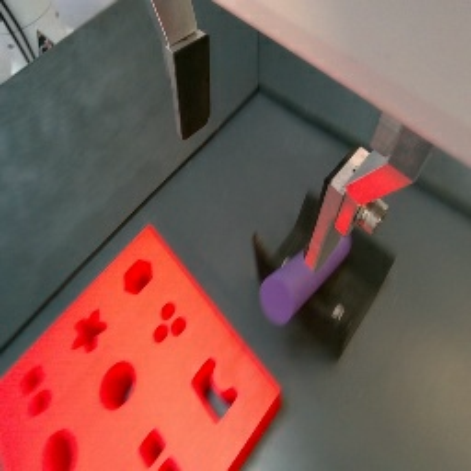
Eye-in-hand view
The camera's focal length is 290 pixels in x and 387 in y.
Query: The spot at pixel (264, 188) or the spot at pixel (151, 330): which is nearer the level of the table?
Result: The spot at pixel (264, 188).
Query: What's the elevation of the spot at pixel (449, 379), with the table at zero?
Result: 0.000 metres.
